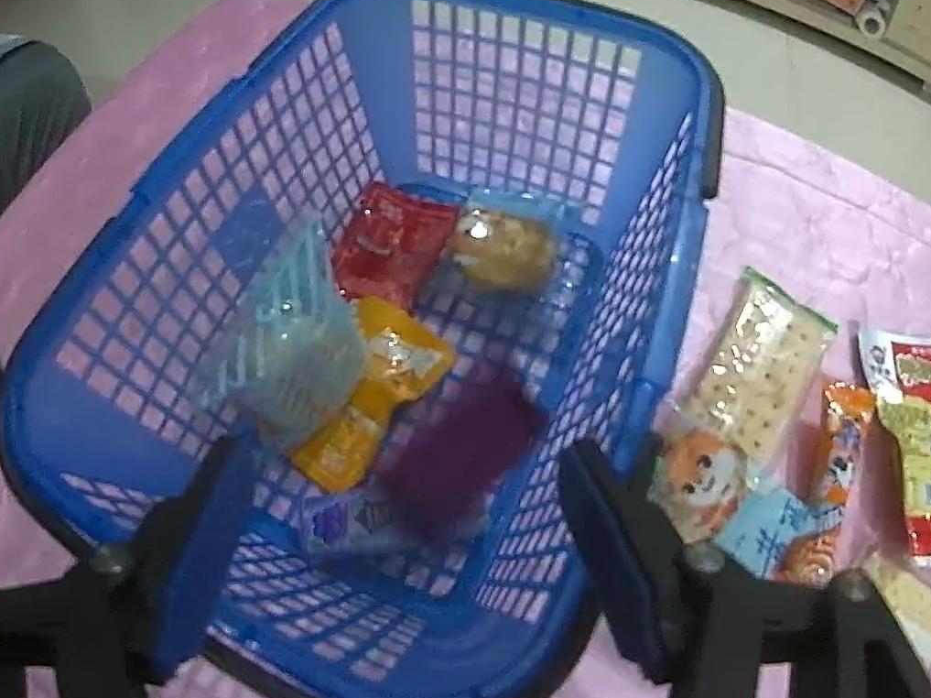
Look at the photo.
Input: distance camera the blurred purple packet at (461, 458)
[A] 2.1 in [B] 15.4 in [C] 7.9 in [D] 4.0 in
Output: C
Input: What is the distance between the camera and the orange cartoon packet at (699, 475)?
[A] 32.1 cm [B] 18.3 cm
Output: B
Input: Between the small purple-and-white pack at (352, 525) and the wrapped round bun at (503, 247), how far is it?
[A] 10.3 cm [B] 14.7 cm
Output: B
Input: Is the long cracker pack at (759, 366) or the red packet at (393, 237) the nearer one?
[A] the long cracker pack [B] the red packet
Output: A
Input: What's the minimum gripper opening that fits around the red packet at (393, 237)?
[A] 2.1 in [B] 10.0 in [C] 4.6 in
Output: A
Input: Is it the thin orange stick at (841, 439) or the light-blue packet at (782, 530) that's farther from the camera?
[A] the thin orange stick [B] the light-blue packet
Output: A
